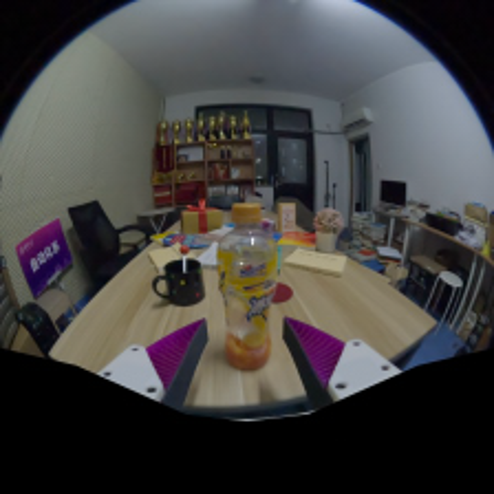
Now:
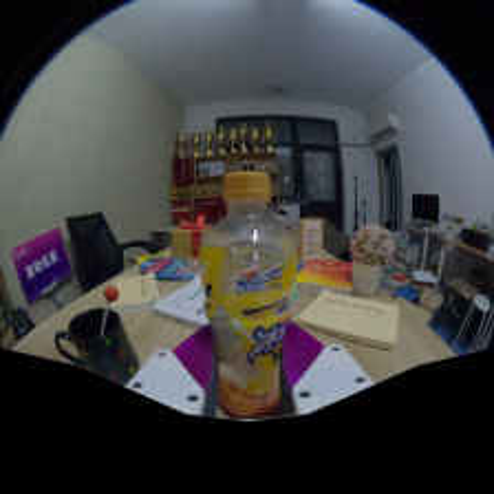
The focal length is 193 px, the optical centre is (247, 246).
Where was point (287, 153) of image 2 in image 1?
[263, 139]
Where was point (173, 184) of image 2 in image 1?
[154, 169]
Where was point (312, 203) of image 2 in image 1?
[285, 185]
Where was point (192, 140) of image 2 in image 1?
[173, 127]
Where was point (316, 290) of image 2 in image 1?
[292, 248]
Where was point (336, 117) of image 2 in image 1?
[311, 107]
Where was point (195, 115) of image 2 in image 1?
[175, 103]
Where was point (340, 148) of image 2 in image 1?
[314, 136]
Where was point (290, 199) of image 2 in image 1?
[264, 181]
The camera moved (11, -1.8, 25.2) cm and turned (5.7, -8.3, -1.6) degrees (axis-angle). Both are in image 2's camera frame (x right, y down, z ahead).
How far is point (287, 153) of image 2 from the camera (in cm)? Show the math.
Match in image 1: (263, 139)
Lens distortion: too large to triangulate
Depth ≈ 312.9 cm
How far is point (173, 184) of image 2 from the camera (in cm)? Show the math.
Match in image 1: (154, 169)
Lens distortion: too large to triangulate
Depth ≈ 308.4 cm
